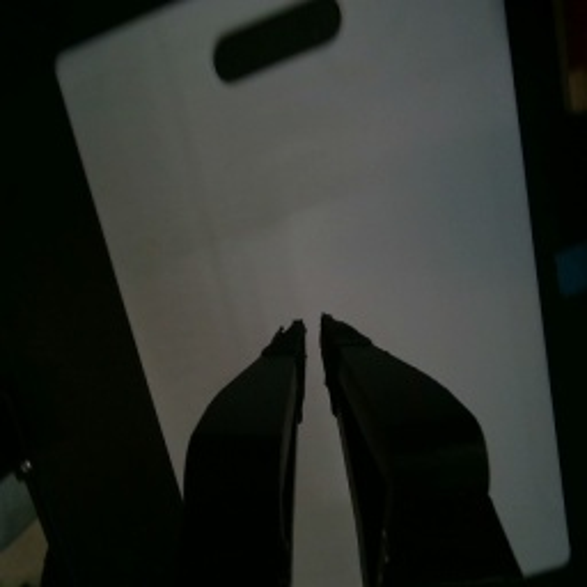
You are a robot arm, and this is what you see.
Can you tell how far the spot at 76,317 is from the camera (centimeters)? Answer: Approximately 24.8 centimeters.
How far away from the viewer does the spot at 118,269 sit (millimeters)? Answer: Approximately 245 millimeters.
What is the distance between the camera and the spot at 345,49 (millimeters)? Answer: Estimated at 231 millimeters.
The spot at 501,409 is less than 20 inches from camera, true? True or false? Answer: True
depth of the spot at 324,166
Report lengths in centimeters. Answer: Estimated at 23.9 centimeters.
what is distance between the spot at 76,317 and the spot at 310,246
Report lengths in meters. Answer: Straight line: 0.166 meters.
